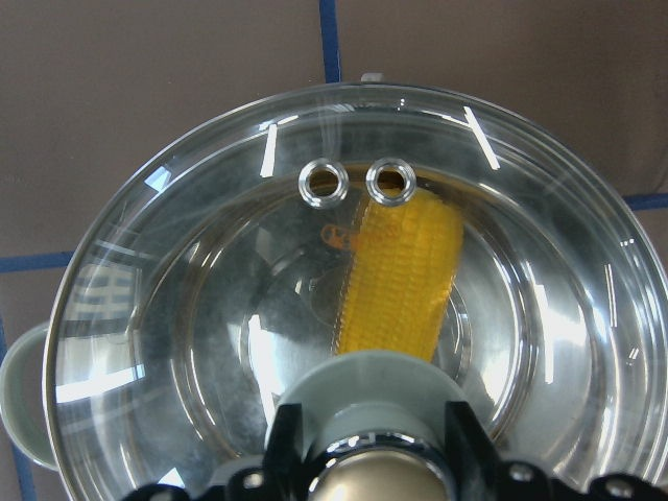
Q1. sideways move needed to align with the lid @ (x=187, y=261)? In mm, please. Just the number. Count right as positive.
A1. -78

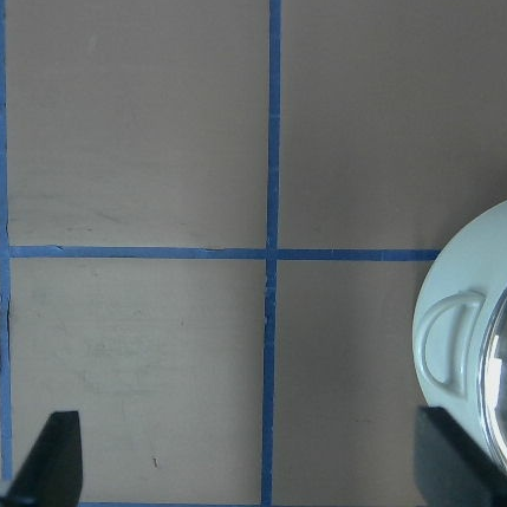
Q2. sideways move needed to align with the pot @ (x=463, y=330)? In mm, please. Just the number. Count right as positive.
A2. 166

